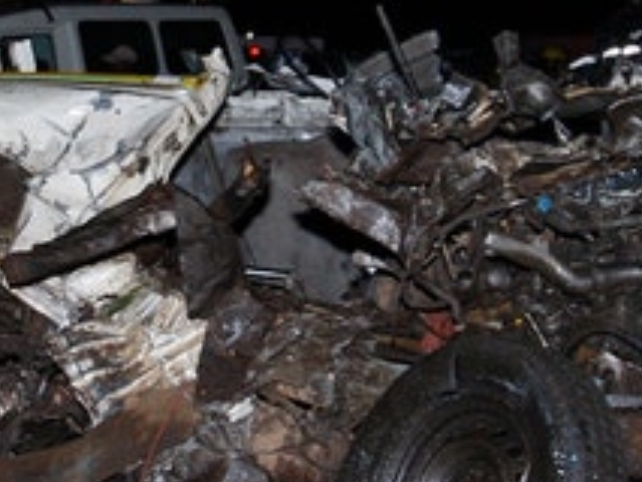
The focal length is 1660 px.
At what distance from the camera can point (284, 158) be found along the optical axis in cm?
612

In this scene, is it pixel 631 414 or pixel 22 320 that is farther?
pixel 22 320

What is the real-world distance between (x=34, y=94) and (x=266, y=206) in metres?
0.96

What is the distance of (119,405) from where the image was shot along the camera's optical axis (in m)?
4.90

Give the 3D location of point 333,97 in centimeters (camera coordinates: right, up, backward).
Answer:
(4, 43, -498)

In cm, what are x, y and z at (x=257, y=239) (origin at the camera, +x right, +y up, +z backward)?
(-23, 1, -607)

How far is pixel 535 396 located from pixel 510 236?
2.53 ft

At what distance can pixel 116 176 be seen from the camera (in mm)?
5125

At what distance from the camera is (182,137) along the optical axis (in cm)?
523

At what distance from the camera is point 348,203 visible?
189 inches

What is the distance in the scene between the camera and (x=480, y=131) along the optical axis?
15.4 feet

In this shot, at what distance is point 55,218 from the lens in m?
5.14

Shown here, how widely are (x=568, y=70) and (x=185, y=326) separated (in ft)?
4.73

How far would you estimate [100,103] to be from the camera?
539cm

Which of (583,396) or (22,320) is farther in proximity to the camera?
(22,320)

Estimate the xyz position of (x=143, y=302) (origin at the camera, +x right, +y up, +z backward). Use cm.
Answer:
(-54, -19, -503)

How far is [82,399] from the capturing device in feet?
16.3

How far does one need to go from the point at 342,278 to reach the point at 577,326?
72.0 inches

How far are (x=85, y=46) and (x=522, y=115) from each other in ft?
20.7

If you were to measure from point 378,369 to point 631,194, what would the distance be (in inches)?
34.0

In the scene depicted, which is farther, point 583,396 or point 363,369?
point 363,369
